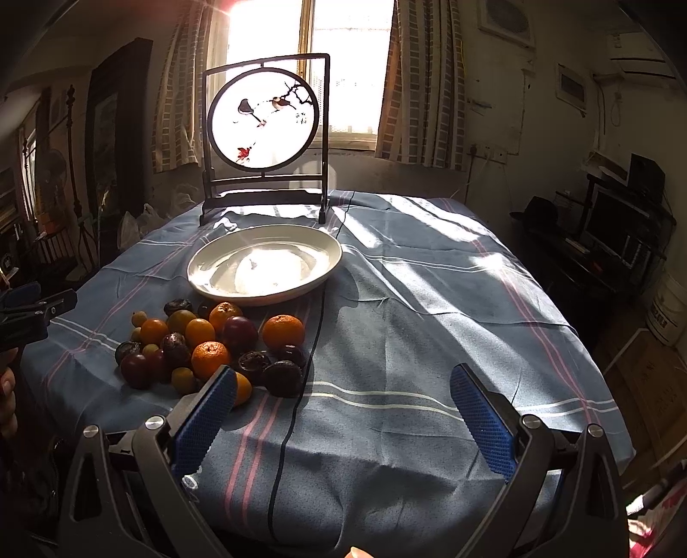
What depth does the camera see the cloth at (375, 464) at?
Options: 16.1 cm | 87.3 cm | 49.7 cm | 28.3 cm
16.1 cm

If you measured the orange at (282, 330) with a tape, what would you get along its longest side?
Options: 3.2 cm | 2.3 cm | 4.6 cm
4.6 cm

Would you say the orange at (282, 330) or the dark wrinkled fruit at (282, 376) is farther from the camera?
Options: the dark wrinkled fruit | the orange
the orange

